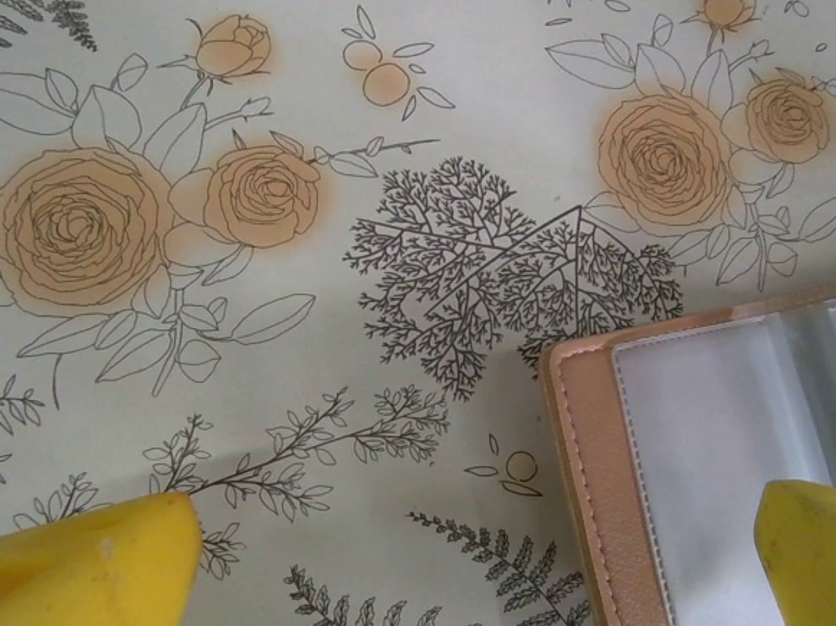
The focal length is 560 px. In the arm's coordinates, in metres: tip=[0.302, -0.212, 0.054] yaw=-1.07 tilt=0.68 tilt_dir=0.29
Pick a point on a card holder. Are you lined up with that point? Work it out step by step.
Card holder: at (679, 413)
Spot straight below the gripper: (448, 492)
Gap right in the picture: about 0.056 m
Gap up in the picture: about 0.016 m
Picture right, in the arm's axes = (cos(yaw), sin(yaw)) = (cos(-1.07), sin(-1.07)) = (0.480, -0.877)
Picture up, in the arm's axes = (-sin(yaw), cos(yaw)) = (0.877, 0.480)
Move = gap right * picture right + gap up * picture up = 0.056 * (0.480, -0.877) + 0.016 * (0.877, 0.480) = (0.041, -0.041) m
Goal = tip + move = (0.302, -0.212) + (0.041, -0.041) = (0.343, -0.253) m
Length of the move = sqrt(0.041^2 + (-0.041)^2) = 0.058 m
Lined up (within 0.02 m)? 0.058 >= 0.02, so no
